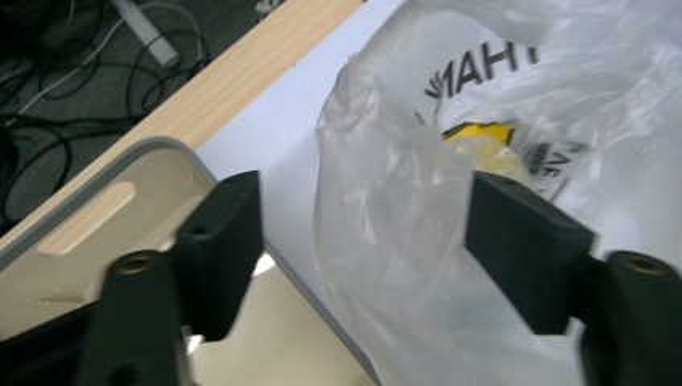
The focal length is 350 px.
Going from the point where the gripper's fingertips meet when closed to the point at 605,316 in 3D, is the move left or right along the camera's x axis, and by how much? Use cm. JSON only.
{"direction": "right", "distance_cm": 4.3}

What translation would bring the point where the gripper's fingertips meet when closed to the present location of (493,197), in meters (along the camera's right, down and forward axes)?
(0.037, 0.006, -0.013)

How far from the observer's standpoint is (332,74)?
0.36 meters

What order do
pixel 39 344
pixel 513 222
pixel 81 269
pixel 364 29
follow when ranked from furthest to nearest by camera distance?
1. pixel 364 29
2. pixel 81 269
3. pixel 513 222
4. pixel 39 344

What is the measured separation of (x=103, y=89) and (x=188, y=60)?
13.12 inches

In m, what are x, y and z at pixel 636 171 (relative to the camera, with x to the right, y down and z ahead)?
(0.224, -0.017, 0.262)

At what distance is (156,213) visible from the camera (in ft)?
1.03

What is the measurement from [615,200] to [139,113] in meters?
1.33

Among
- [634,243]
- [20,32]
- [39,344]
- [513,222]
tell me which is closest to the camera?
[39,344]

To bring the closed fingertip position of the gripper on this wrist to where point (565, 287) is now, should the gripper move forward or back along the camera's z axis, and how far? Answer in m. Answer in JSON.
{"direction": "back", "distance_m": 0.032}

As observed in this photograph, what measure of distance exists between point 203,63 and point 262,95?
1.01m

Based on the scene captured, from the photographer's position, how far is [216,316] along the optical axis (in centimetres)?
7.6

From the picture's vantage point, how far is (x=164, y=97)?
3.948 ft

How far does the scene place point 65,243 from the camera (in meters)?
0.27

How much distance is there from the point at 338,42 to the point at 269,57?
0.285ft

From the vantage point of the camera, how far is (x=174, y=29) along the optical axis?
4.261ft

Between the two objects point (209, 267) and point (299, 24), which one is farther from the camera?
point (299, 24)

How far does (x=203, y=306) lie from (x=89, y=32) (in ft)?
5.68

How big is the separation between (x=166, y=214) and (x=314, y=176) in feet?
0.46

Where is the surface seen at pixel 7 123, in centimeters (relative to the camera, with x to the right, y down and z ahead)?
(-119.0, -25.1, 123.6)

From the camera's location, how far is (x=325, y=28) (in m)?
0.40

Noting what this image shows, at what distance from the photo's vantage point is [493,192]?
0.10 m

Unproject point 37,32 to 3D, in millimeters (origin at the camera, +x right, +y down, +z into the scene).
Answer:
(-1219, -645, 1395)

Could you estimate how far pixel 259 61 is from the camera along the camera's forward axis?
40.5cm

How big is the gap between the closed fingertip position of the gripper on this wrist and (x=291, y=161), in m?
0.23

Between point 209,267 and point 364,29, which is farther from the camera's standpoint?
point 364,29

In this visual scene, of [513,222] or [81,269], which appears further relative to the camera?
[81,269]
